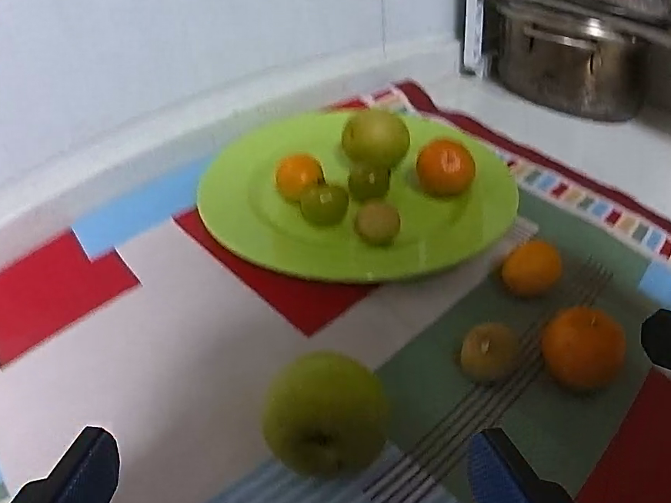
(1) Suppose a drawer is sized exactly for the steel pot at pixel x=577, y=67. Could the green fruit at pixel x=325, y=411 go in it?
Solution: yes
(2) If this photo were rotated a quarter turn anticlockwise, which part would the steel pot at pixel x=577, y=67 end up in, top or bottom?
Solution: top
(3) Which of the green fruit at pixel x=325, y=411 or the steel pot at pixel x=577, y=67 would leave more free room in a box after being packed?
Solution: the green fruit
